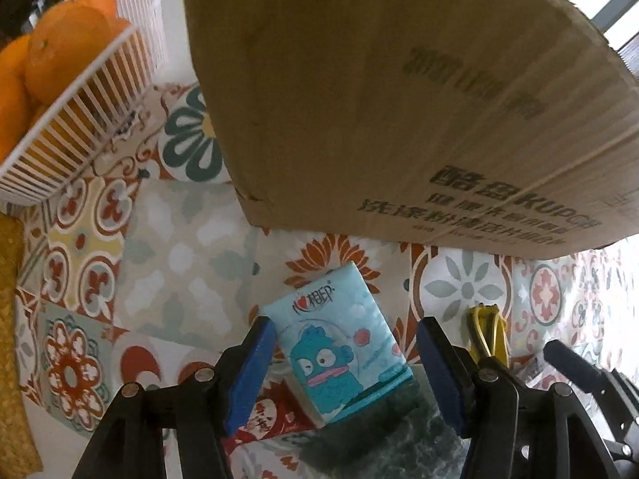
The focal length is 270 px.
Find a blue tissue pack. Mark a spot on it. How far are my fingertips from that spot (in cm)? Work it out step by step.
Where the fingertips would meet: pixel (345, 323), depth ~ 13.1 cm
Blue tissue pack: pixel (340, 348), depth ~ 12.2 cm
Forward = object depth - fingertip depth = 12.2 - 13.1 = -0.9 cm
Right of the fingertips ~ -0.2 cm
Down from the fingertips ~ 1.0 cm
Total distance = sqrt(forward**2 + right**2 + down**2) = sqrt((-0.9)**2 + (-0.2)**2 + 1.0**2) = 1.4 cm
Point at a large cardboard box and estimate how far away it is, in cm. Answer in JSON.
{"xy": [434, 96], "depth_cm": 4.9}
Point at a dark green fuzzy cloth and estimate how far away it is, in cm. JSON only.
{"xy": [394, 455], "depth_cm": 11.1}
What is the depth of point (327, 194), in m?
0.103
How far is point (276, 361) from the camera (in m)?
0.141
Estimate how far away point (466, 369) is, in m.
0.078
